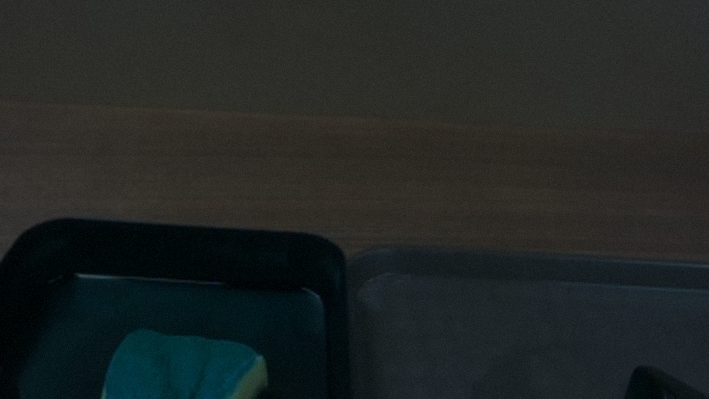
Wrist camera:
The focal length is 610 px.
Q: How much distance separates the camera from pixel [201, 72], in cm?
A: about 57.7 centimeters
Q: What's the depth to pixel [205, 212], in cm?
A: about 44.2 centimeters
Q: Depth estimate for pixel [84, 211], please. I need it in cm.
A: about 42.6 centimeters
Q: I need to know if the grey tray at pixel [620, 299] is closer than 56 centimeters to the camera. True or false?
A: true
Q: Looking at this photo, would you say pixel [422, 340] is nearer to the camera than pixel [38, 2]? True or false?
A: true
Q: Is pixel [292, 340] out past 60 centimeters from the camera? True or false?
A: false
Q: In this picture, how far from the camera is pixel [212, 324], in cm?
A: about 34.0 centimeters
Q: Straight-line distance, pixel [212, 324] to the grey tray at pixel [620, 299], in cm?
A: about 26.3 centimeters
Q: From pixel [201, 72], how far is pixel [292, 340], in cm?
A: about 33.4 centimeters
